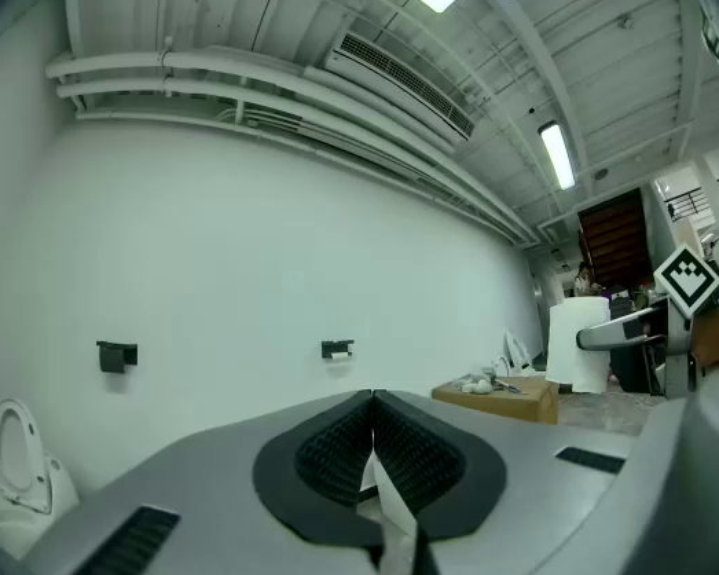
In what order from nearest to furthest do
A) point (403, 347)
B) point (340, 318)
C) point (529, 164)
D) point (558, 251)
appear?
point (340, 318) → point (403, 347) → point (529, 164) → point (558, 251)

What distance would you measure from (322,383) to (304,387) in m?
0.11

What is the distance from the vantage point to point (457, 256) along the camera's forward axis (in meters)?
2.18

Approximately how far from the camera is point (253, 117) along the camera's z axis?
115.0 centimetres

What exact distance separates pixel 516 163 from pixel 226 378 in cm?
342.8

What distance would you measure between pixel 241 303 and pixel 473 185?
7.576 feet

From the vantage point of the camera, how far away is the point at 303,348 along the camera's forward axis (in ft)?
3.80

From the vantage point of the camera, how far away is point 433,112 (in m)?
1.25

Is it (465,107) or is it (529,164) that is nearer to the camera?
(465,107)

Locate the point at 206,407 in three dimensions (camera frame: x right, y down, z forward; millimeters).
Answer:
(-778, 601, 833)

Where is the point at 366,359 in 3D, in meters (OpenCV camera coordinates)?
(0.043, 0.485, 1.343)

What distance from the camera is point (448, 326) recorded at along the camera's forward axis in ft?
6.08

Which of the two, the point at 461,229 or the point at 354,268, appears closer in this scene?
the point at 354,268

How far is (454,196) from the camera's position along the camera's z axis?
2.23m

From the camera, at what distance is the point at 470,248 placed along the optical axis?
2.42 metres

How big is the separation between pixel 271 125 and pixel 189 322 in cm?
145.8

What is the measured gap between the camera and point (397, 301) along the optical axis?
1.59 m

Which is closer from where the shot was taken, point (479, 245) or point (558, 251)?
point (479, 245)

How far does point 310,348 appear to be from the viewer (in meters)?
1.18

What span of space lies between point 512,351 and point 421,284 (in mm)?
1764

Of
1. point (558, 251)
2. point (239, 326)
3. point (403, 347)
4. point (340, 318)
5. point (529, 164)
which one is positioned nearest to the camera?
point (239, 326)

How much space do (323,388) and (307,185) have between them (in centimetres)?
138.4

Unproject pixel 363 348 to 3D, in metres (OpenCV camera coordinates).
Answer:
(0.025, 0.410, 1.351)
